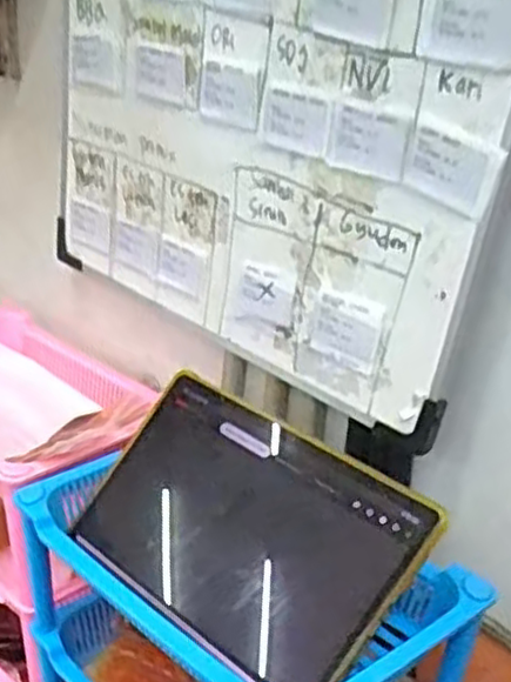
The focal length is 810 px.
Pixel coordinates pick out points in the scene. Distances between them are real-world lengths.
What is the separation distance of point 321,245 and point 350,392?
0.114m

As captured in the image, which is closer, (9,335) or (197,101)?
(197,101)

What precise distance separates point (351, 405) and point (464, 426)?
88 millimetres

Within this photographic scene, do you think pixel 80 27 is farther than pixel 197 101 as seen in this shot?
Yes

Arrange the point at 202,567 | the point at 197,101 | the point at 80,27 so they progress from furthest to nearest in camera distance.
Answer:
1. the point at 80,27
2. the point at 197,101
3. the point at 202,567

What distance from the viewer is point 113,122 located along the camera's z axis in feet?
2.645

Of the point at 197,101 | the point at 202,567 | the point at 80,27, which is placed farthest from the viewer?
the point at 80,27

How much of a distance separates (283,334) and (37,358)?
0.334m

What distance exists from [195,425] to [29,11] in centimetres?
48.5

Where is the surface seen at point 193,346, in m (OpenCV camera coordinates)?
(-0.059, 0.008, 0.778)

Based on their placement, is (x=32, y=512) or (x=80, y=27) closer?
(x=32, y=512)

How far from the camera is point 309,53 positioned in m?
0.633

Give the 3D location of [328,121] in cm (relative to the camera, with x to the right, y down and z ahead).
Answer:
(5.2, -15.2, 62.8)

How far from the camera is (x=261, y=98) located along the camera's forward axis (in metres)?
0.667

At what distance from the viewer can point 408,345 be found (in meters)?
0.592

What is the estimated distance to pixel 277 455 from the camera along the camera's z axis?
0.572 meters

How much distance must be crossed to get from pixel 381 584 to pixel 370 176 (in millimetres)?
288

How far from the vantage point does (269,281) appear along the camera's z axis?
26.95 inches

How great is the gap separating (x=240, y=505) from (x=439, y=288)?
0.658ft

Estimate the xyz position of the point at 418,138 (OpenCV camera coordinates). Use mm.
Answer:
(106, -127, 569)

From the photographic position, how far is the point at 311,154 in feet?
2.113

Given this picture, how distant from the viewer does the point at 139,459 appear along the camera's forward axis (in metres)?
0.622

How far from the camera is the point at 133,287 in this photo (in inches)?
32.14
